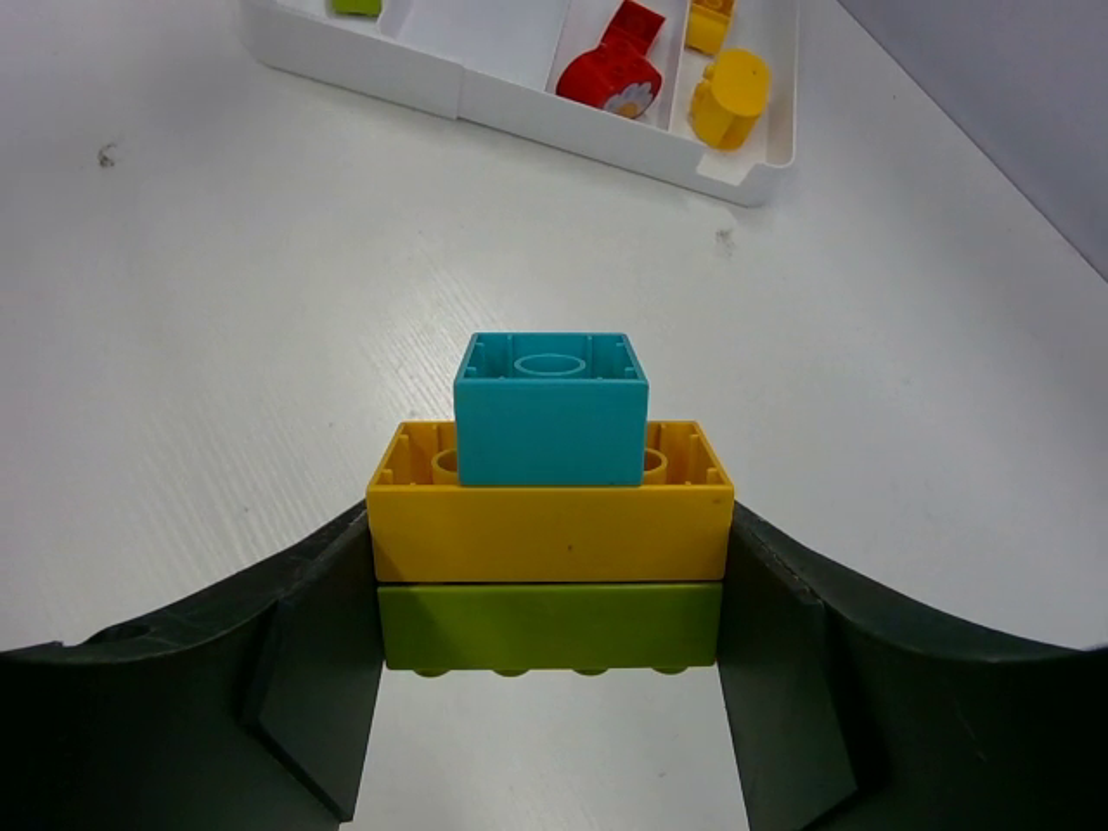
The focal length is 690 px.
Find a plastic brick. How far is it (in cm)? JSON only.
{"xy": [547, 405], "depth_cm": 11.1}
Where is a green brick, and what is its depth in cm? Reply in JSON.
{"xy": [502, 627], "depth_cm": 12.7}
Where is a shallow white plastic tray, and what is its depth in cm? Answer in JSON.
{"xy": [452, 68], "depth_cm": 38.8}
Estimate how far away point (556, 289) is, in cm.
38.7
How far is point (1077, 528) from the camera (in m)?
0.394
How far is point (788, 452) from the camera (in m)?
0.374
